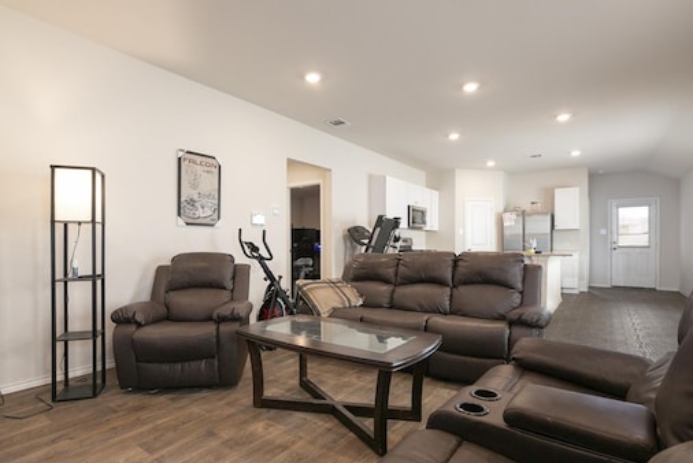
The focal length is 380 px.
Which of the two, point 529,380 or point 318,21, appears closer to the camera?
point 529,380

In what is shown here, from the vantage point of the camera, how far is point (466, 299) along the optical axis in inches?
130

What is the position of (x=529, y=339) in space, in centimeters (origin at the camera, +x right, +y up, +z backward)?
(99, -59, -209)

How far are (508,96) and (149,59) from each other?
145 inches

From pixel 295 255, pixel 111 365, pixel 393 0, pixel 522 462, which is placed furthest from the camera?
pixel 295 255

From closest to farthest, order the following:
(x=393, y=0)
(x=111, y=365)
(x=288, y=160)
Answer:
(x=393, y=0) → (x=111, y=365) → (x=288, y=160)

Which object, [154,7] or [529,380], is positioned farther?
[154,7]

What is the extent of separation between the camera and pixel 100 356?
305 centimetres

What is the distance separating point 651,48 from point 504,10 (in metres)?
1.52

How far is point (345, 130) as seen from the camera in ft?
17.9

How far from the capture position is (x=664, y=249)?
8.50 m

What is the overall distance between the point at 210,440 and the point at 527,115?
4978 mm

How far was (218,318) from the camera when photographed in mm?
2759

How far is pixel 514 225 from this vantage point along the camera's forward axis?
8.57 metres

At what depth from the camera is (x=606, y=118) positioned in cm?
509

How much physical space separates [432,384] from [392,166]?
487cm

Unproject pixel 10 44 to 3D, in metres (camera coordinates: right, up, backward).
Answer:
(-2.40, 1.33, -2.61)

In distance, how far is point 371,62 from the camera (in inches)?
136

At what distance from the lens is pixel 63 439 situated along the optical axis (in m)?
1.99

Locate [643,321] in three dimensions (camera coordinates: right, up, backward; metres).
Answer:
(4.00, -1.22, -5.29)

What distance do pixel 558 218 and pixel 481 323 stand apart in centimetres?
662

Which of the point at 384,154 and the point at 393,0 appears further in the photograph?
the point at 384,154

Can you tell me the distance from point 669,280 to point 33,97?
36.3 ft
